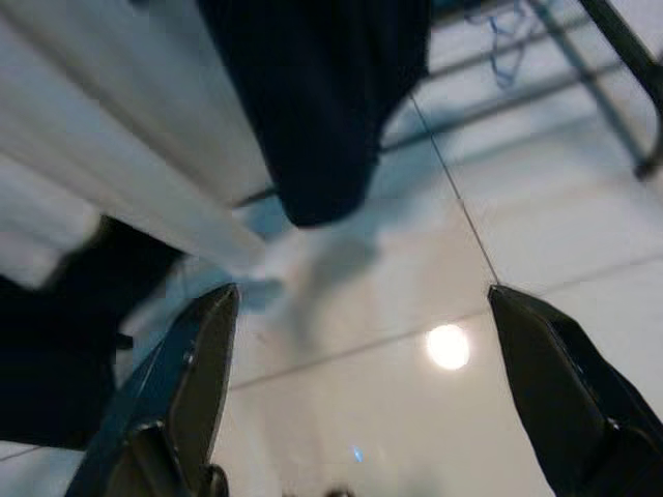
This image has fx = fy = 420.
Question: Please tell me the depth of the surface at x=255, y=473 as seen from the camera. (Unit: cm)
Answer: 66.1

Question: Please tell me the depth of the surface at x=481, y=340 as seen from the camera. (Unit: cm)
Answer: 66.4

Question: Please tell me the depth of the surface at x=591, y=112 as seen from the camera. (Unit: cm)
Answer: 78.4

